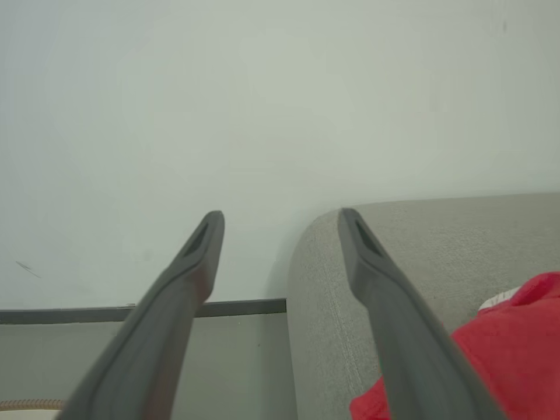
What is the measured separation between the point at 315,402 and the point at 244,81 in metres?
0.396

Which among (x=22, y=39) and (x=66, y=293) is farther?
(x=66, y=293)

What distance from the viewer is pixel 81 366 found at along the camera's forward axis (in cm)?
56.2

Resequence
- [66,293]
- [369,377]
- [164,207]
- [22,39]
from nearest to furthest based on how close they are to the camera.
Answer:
[369,377]
[22,39]
[164,207]
[66,293]

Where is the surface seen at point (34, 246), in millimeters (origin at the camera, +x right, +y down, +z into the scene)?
(-489, 73, 533)

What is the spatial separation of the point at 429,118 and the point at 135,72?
1.419 feet

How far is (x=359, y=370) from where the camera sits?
0.246m

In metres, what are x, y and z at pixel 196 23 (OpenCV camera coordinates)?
(-0.106, -0.238, 0.351)

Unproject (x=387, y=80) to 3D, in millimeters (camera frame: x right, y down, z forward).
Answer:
(150, -182, 403)

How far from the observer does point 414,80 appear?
404 mm

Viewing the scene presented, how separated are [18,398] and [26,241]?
1.000ft

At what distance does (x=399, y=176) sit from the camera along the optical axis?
49.4 cm

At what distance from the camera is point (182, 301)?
7.1 cm

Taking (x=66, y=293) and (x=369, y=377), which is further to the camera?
(x=66, y=293)

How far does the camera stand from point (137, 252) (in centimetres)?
55.9

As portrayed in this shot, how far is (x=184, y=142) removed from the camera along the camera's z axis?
441 millimetres

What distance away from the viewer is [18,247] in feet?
1.750

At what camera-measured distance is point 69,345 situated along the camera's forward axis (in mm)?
604

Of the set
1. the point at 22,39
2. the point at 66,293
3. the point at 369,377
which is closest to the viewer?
the point at 369,377

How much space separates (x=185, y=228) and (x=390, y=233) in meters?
0.357

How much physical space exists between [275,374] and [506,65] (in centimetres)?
65.0

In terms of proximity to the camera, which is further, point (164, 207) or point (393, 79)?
point (164, 207)

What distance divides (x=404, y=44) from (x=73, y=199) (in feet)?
1.890
